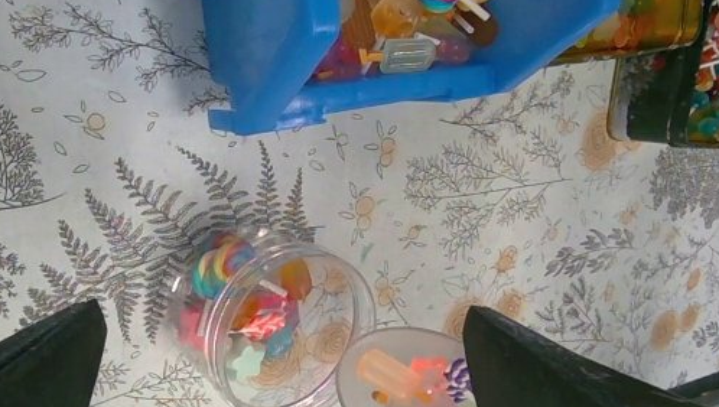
- relative depth point <705, 370> wrt point <404, 146> (mm): 289
- far object point <45, 270> vs point <579, 137>: point <579, 137>
- point <500, 362> vs point <711, 289> nearer: point <500, 362>
- point <351, 41> z-depth (mm): 280
